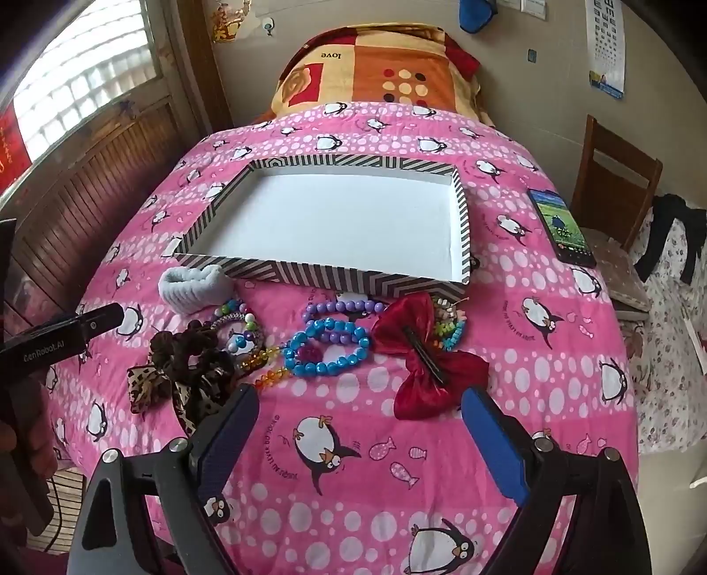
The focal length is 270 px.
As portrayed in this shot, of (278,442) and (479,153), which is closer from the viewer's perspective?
(278,442)

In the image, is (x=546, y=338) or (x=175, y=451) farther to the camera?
(x=546, y=338)

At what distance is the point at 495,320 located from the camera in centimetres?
24.1

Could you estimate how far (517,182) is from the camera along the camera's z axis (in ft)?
1.181

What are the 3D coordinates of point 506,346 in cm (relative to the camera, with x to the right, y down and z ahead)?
(14.0, 3.0, 22.6)

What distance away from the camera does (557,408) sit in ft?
0.616

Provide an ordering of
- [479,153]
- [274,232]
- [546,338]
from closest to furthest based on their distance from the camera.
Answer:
[546,338] < [274,232] < [479,153]

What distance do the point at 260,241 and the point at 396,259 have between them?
17.0 cm

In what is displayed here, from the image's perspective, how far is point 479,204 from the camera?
1.106 ft

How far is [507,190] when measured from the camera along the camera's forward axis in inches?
13.89

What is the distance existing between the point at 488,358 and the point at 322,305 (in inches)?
6.30

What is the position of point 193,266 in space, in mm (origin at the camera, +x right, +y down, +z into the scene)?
(-198, -58, 285)

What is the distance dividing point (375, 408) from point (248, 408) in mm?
129

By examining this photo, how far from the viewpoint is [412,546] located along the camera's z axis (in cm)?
14.3

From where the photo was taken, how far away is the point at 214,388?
20.2cm

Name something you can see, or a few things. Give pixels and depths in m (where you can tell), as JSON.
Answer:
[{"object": "phone", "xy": [561, 226], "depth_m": 0.307}, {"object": "pale blue fluffy band", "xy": [195, 288]}, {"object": "red bow", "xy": [424, 358], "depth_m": 0.204}, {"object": "empty striped box", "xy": [336, 274], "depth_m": 0.245}, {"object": "wooden chair", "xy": [619, 177]}, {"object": "leopard bow", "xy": [144, 389], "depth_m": 0.202}]

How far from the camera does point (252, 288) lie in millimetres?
281

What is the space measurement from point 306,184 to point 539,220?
1.183 feet
